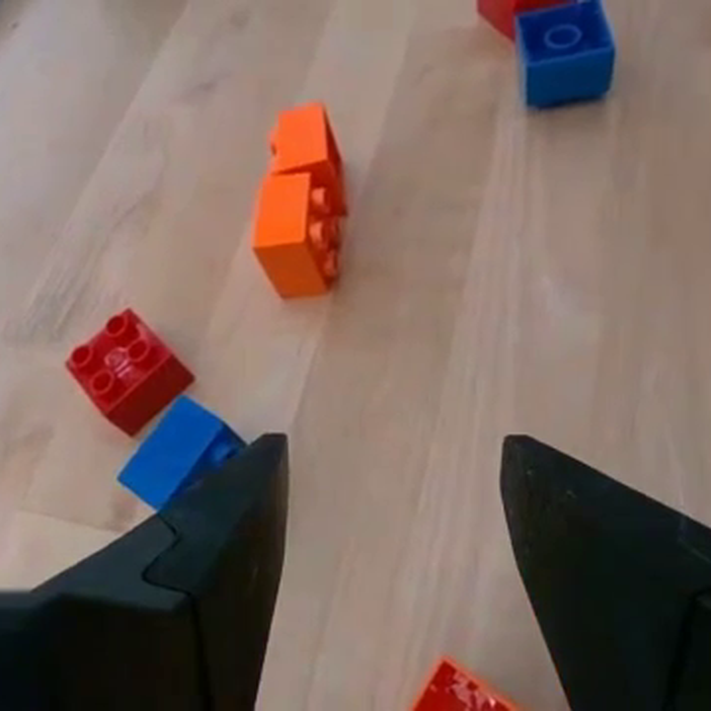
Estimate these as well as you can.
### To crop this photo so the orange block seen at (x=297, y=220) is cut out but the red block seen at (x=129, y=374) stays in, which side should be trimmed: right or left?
right

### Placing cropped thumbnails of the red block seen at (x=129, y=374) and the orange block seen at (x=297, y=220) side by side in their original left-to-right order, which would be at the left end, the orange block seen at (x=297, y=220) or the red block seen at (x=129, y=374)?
the red block

